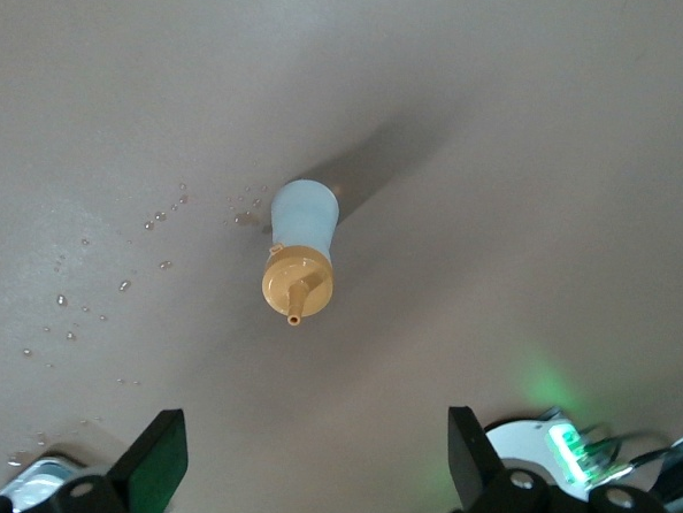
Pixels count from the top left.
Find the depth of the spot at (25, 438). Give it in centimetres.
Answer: 61.4 centimetres.
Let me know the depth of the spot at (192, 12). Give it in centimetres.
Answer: 38.5 centimetres.
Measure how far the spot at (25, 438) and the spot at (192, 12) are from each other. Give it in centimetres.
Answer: 59.9 centimetres.
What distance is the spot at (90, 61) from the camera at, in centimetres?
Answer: 40.0 centimetres.
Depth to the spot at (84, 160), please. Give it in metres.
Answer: 0.442 metres.
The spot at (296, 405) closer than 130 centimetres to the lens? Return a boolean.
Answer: True
